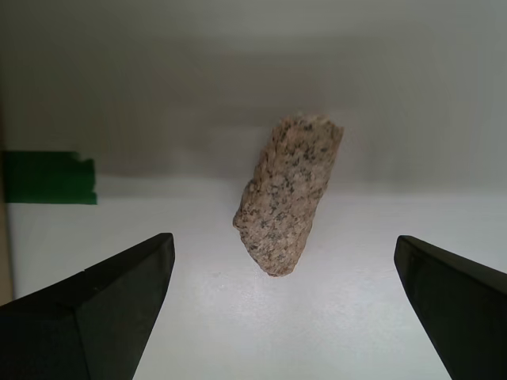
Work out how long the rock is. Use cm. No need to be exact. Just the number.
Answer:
6
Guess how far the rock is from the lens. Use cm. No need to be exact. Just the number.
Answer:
11
